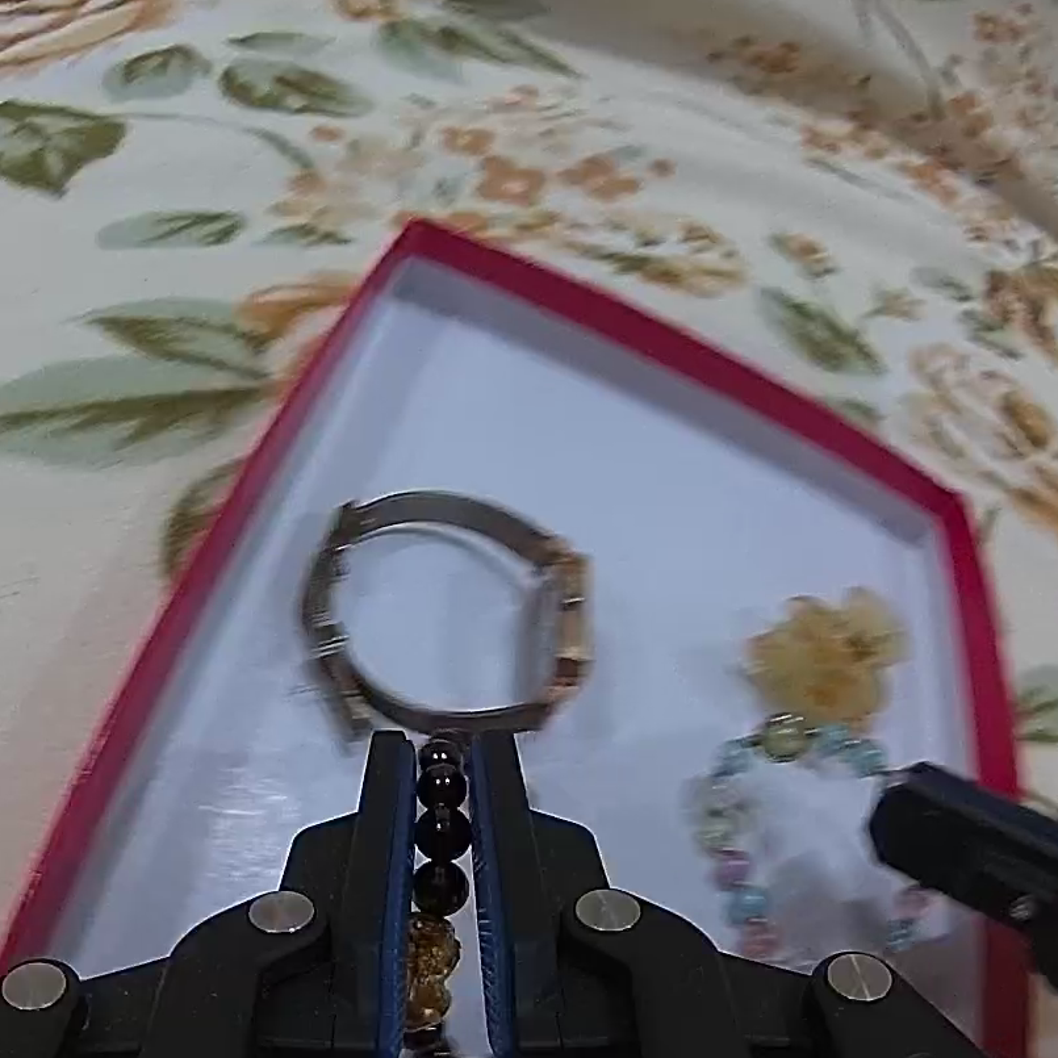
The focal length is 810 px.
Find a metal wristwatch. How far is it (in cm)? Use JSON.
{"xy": [563, 572], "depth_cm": 17.3}
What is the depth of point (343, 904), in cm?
8.3
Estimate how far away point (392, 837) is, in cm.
9.4
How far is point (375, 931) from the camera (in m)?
0.078
